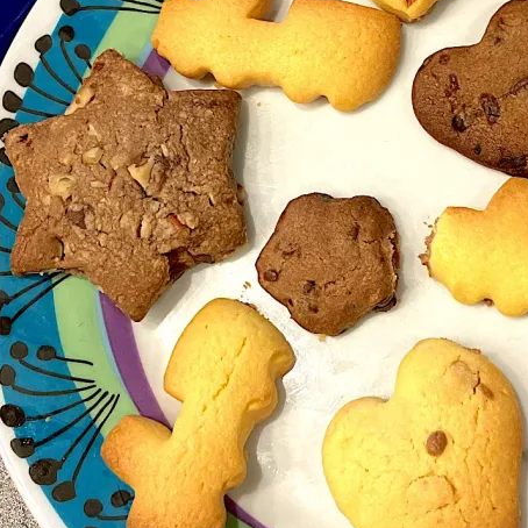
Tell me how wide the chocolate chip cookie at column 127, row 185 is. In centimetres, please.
5.1 centimetres

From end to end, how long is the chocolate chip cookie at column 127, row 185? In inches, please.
2.8 inches

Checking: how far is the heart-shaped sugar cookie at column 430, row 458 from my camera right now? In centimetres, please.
33.0 centimetres

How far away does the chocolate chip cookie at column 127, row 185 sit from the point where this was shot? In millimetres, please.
346 millimetres

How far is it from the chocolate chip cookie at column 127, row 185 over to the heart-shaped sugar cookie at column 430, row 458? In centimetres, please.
10.1 centimetres

